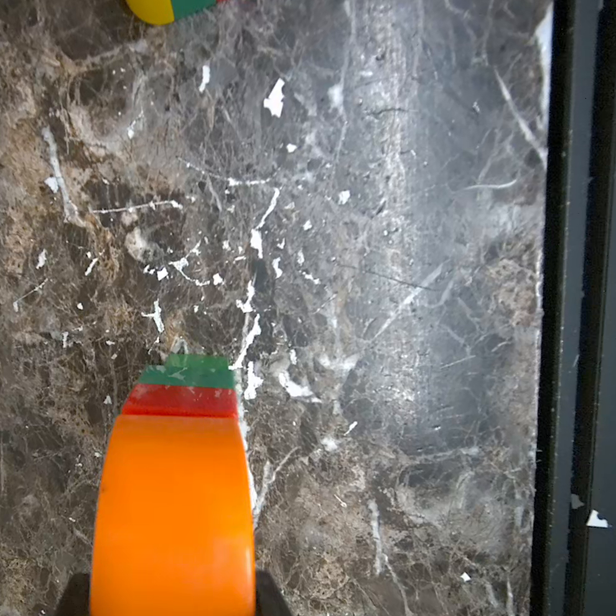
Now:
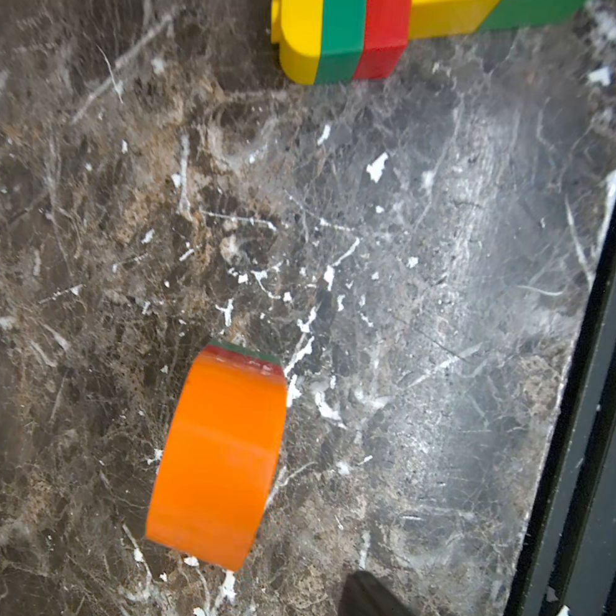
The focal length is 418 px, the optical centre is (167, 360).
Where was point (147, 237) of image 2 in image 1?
[41, 260]
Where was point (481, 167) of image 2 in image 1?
[392, 63]
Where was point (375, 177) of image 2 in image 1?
[276, 111]
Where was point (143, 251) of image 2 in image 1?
[41, 277]
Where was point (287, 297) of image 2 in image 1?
[217, 279]
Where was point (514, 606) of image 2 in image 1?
[541, 526]
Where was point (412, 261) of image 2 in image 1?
[344, 196]
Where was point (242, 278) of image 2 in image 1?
[162, 273]
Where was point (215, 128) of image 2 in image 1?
[77, 109]
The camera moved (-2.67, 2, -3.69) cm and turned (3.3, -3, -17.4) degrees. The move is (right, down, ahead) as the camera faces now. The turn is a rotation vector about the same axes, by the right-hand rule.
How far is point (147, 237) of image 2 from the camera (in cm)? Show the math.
Same point in image 1: (41, 260)
Lens distortion: small, but non-square pixels can throw off triangulation
Depth by eye ~ 26.4 cm
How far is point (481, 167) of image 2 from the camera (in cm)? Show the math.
Same point in image 1: (392, 63)
Lens distortion: small, but non-square pixels can throw off triangulation
Depth by eye ~ 21.9 cm
